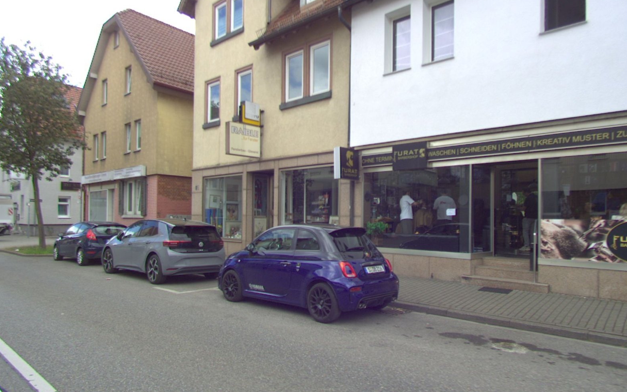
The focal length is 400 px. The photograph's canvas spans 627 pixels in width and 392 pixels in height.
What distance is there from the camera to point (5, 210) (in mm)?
26742

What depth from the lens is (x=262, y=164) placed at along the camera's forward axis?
13.5 metres

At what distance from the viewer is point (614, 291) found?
6888mm

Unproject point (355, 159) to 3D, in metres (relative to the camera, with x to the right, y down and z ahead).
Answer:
(1.13, -0.94, 10.62)

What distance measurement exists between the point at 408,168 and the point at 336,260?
14.5 ft

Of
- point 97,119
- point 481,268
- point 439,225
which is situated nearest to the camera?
point 481,268

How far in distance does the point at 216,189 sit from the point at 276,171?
354cm

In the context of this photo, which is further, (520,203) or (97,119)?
(97,119)

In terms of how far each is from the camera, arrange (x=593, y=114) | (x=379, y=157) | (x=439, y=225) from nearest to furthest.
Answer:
(x=593, y=114)
(x=379, y=157)
(x=439, y=225)

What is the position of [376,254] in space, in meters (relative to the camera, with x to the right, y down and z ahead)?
(1.02, 0.94, 6.47)

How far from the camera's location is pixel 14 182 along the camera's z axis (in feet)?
119

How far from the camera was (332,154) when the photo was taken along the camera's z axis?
11423 millimetres

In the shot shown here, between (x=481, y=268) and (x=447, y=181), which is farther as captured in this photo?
(x=447, y=181)

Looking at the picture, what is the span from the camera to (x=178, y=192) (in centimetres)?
1943

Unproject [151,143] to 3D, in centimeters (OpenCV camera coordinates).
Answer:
(-762, -239, 1901)

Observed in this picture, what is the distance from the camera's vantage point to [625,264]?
677 cm

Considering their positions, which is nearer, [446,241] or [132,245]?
[446,241]

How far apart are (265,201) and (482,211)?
7.96m

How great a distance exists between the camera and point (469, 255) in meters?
8.58

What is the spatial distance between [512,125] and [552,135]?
0.78 metres

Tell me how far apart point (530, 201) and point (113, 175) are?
19.7 metres

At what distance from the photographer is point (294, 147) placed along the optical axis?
12501 mm

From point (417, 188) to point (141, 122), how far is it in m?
14.2
